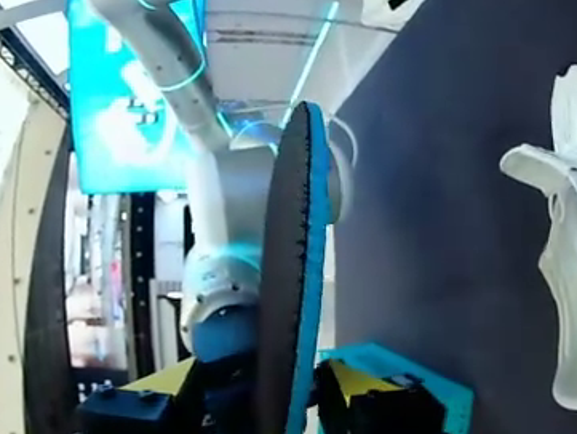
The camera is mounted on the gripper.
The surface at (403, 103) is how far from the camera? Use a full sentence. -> The camera is separated from the surface at (403, 103) by 0.617 m.
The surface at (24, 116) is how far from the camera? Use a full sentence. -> The camera is separated from the surface at (24, 116) by 4.139 m.
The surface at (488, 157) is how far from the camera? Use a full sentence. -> The camera is separated from the surface at (488, 157) by 0.399 m.
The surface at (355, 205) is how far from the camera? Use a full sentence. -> The camera is separated from the surface at (355, 205) by 0.889 m.
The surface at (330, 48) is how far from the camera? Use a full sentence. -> The camera is separated from the surface at (330, 48) by 3.358 m.
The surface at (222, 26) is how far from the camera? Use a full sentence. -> The camera is separated from the surface at (222, 26) by 3.302 m.
